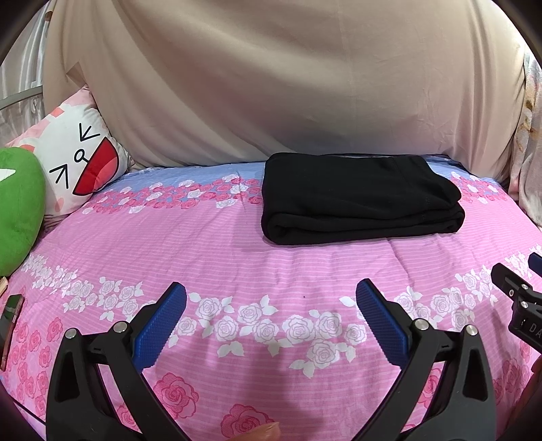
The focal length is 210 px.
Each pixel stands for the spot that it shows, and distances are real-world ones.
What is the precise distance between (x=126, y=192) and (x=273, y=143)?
39.6 cm

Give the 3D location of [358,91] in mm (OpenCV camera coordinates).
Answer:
(167, -244, 311)

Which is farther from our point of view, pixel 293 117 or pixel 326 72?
pixel 293 117

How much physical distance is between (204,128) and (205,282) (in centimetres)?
37.5

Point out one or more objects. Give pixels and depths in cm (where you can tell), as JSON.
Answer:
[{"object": "green plush", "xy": [17, 206]}, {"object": "cat-face pillow", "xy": [75, 159]}, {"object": "phone", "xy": [10, 312]}, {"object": "beige sheet", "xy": [288, 84], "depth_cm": 32.1}, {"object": "pink rose-print bed", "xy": [237, 258], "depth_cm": 23.2}]

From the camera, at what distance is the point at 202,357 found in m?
0.13

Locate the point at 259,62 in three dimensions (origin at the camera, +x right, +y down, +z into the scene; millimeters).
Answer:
(-19, -282, 294)

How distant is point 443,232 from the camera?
0.750 feet

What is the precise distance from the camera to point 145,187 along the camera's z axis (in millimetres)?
454

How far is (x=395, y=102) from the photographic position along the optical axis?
0.31 meters

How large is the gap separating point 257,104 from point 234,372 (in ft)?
1.38

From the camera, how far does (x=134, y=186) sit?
1.543 ft

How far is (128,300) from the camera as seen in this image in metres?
0.18

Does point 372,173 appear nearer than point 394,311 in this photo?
No

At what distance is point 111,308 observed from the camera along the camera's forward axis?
0.17 m

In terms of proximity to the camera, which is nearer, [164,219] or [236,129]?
[164,219]

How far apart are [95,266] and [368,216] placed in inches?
14.92

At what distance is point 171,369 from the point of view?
0.12 metres
